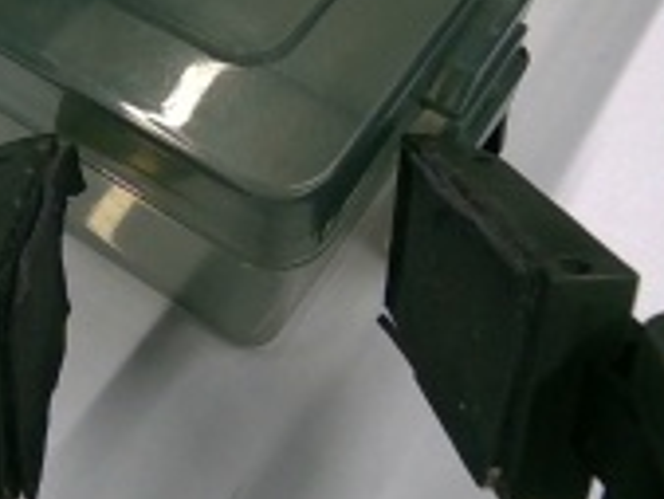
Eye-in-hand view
Is the surface at (328,1) more than 49 mm from where the picture was taken?
=> Yes.
In this picture, how far from the camera is the surface at (638,339) (millimeters)? Number only.
=> 76
What distance is the surface at (473,194) from the camera at (millimeters)? Number only.
=> 88
Depth of the surface at (504,351) from the viewer (millimeters)? Number only.
=> 80
